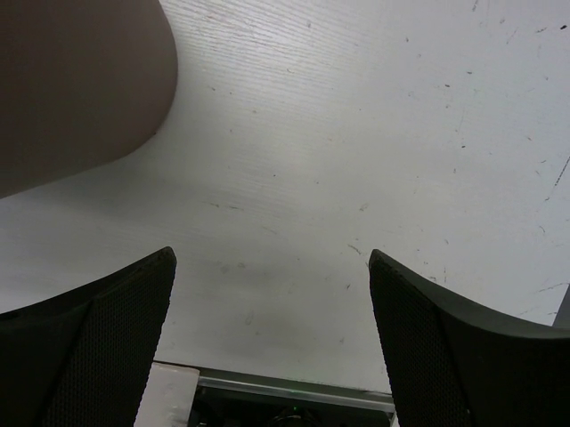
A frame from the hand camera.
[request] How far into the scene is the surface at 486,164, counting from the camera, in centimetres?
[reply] 31.3
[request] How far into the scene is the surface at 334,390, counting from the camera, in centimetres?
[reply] 34.6
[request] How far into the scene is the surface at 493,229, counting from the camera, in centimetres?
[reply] 32.7
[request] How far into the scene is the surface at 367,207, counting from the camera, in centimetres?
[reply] 31.0
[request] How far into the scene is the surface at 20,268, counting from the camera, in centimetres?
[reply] 29.0
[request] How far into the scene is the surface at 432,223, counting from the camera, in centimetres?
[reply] 31.9
